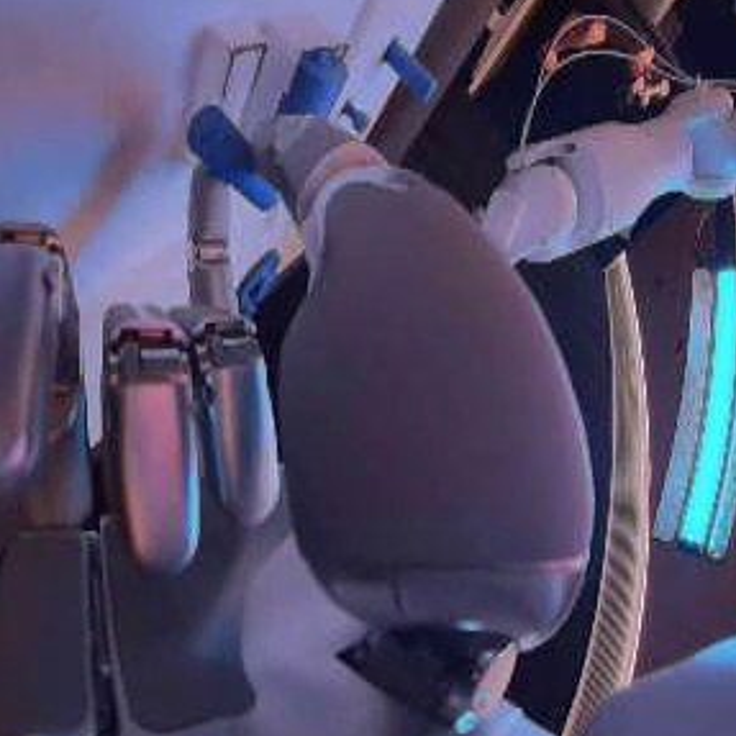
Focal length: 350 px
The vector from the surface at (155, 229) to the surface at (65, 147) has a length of 7.5 cm.
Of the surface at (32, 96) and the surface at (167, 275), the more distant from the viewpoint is the surface at (167, 275).
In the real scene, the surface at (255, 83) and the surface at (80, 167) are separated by 7.2 cm, point to point.
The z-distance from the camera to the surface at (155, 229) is 14.1 cm.
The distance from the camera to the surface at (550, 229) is 36.8 cm.
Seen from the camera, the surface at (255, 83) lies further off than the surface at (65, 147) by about 4.2 cm.
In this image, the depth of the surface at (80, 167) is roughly 7.8 cm.
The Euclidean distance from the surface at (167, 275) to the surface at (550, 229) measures 39.1 cm.
